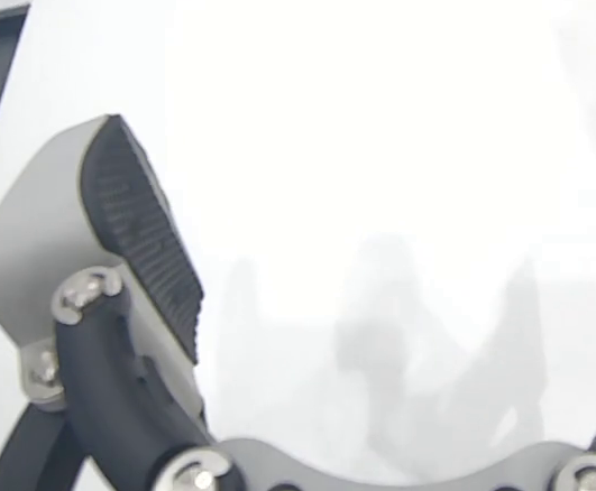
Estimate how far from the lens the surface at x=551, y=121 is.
22.3 cm
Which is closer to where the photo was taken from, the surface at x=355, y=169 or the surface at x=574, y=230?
the surface at x=574, y=230
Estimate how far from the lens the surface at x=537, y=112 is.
22.6 cm
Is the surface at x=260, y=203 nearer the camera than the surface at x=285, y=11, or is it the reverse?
the surface at x=260, y=203
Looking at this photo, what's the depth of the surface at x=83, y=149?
10.4 cm
